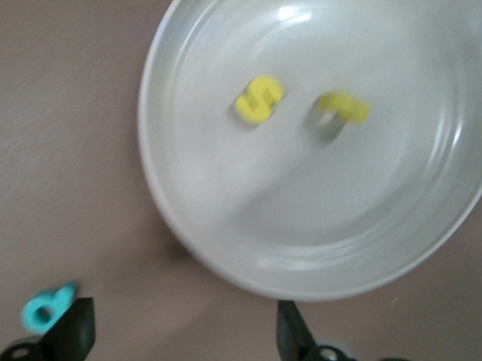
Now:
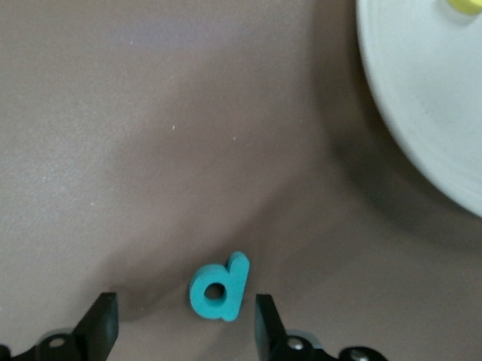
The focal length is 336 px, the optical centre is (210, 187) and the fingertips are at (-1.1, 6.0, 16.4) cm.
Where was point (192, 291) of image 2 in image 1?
[22, 313]
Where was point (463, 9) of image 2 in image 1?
[245, 121]
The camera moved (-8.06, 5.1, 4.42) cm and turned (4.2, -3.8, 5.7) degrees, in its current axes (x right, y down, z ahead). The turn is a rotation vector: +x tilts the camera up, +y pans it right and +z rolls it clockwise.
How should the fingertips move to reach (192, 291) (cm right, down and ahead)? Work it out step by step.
Same point in image 1: (22, 313)
Lens distortion: small
With the camera's turn undone = (22, 313) rotated by (-4.2, 3.8, -5.7) degrees = (59, 354)
Shift in x = 59 - 192 = -133 px
Pixels from centre = 59 - 210 = -151 px
Depth = (focal length × move right - pixels from centre × move ahead) / shift = (336 × (-8.06) - (-151) × 4.42) / (-133) = (-2708.16 - (-667.42)) / (-133) = -2040.74 / (-133) = 15.3 cm
Right of the camera = (x - centre x) × depth / focal length = (192 - 210) × 15.3 / 336 = -0.8 cm
Down from the camera = (y - centre y) × depth / focal length = (291 - 187) × 15.3 / 336 = 4.7 cm
Offset = (right, down, depth) - fingertips = (-0.8, 4.7, 15.3) - (-1.1, 6.0, 16.4) = (0.3, -1.3, -1.1) cm
Would closing now pinch that exact spot? maybe
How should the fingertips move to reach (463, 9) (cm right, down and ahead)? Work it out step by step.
Same point in image 1: (245, 121)
Lens distortion: small
With the camera's turn undone = (245, 121) rotated by (-4.2, 3.8, -5.7) degrees = (262, 142)
Shift in x = 262 - 463 = -201 px
Pixels from centre = 262 - 210 = 52 px
Depth = (focal length × move right - pixels from centre × move ahead) / shift = (336 × (-8.06) - 52 × 4.42) / (-201) = (-2708.16 - 229.84) / (-201) = -2938 / (-201) = 14.6 cm
Right of the camera = (x - centre x) × depth / focal length = (463 - 210) × 14.6 / 336 = 11.0 cm
Down from the camera = (y - centre y) × depth / focal length = (9 - 187) × 14.6 / 336 = -7.7 cm
Offset = (right, down, depth) - fingertips = (11.0, -7.7, 14.6) - (-1.1, 6.0, 16.4) = (12.1, -13.7, -1.8) cm
Would closing now pinch that exact spot? no
